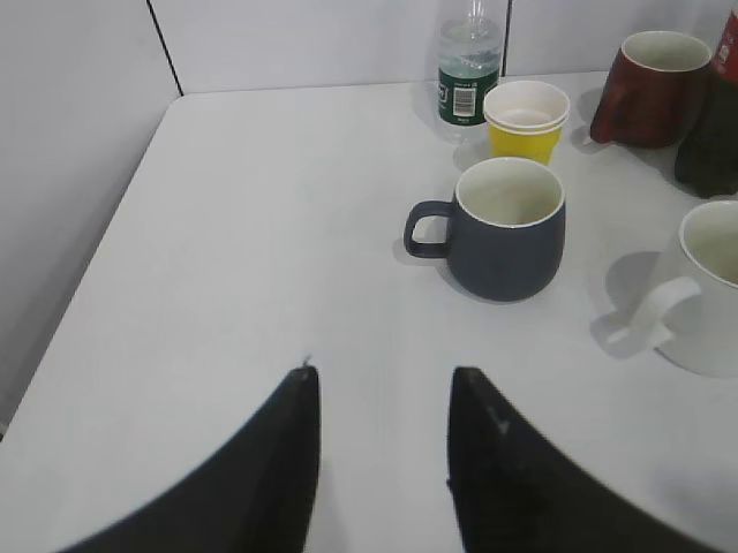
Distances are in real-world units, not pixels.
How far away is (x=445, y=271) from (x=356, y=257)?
0.251 feet

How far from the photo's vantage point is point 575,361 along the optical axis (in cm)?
39.6

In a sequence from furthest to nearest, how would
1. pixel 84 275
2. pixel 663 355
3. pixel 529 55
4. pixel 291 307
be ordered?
pixel 529 55
pixel 84 275
pixel 291 307
pixel 663 355

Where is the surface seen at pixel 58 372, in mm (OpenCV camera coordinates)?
(-230, 85, 423)

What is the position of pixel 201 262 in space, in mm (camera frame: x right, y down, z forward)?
(-146, 4, 494)

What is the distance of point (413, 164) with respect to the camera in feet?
1.874

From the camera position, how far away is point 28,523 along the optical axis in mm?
347

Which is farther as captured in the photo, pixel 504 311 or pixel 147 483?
pixel 504 311

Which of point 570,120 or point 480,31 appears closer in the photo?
point 480,31

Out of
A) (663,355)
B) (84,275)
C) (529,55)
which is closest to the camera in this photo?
(663,355)

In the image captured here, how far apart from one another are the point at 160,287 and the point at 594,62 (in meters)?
0.539

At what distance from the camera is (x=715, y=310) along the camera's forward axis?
339mm

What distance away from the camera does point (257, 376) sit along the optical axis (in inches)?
16.04

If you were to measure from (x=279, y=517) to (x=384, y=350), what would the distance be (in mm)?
337

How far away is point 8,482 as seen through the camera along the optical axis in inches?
14.43

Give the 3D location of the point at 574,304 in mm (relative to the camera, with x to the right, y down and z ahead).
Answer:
(156, 36, 431)

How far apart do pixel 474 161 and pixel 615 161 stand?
13.2cm

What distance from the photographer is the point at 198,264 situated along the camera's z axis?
1.613ft

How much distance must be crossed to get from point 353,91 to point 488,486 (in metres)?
0.640

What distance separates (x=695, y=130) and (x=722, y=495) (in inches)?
11.78

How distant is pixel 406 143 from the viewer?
0.598 m

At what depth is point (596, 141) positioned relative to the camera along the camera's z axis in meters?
0.546

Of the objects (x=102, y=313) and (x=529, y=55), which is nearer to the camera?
(x=102, y=313)
